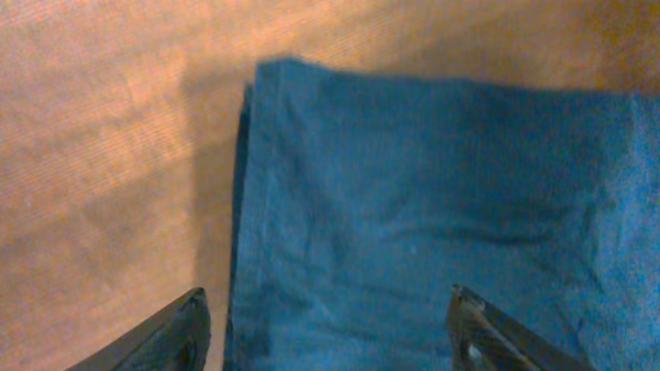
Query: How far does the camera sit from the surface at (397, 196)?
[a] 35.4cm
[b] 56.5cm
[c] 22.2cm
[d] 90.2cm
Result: [c]
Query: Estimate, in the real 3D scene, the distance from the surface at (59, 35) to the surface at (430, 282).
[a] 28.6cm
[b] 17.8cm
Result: [a]
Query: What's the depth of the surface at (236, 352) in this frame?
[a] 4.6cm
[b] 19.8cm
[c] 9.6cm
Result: [b]
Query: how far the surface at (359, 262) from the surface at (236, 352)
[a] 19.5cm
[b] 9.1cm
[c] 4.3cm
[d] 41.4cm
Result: [b]
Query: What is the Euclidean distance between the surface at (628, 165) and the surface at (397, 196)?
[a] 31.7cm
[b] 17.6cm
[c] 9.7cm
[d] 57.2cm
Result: [b]
